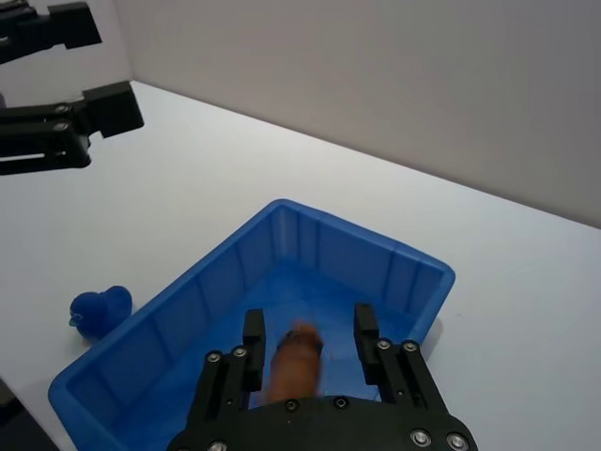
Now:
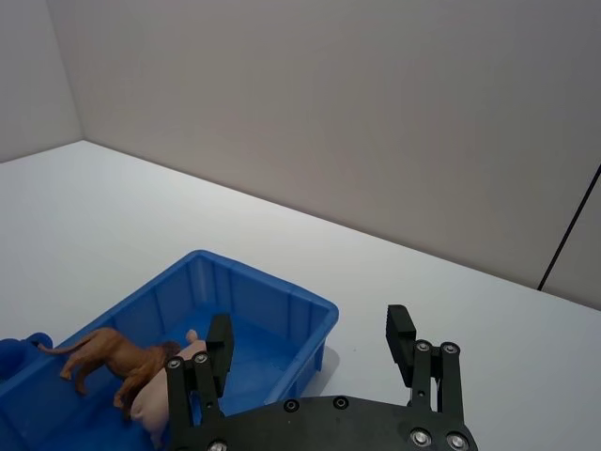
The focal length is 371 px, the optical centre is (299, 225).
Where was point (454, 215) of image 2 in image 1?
[577, 159]
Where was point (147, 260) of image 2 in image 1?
[217, 210]
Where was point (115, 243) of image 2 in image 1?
[181, 192]
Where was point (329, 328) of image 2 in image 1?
[445, 293]
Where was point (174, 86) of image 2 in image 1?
[234, 14]
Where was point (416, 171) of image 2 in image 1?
[532, 105]
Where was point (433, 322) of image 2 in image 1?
[550, 286]
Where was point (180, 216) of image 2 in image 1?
[247, 162]
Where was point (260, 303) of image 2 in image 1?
[353, 260]
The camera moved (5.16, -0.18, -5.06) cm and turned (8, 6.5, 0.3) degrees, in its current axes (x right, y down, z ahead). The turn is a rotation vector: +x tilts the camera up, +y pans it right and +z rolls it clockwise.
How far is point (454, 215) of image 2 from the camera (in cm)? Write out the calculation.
Match in image 1: (577, 159)
Lens distortion: small
Without the rotation = (577, 159) rotated by (-8, -6.5, -0.3) degrees = (513, 213)
Shift in x = 513 - 454 = 59 px
Pixels from centre = 513 - 299 = 214 px
Depth = (focal length * move right - pixels from centre * move ahead) / shift = (371 * 5.16 - 214 * (-5.06)) / 59 = (1914.36 - (-1082.84)) / 59 = 2997.2 / 59 = 50.8 cm
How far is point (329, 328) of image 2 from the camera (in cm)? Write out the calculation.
Match in image 1: (445, 293)
Lens distortion: small
Without the rotation = (445, 293) rotated by (-8, -6.5, -0.3) degrees = (403, 344)
Shift in x = 403 - 329 = 74 px
Pixels from centre = 403 - 299 = 104 px
Depth = (focal length * move right - pixels from centre * move ahead) / shift = (371 * 5.16 - 104 * (-5.06)) / 74 = (1914.36 - (-526.24)) / 74 = 2440.6 / 74 = 33.0 cm
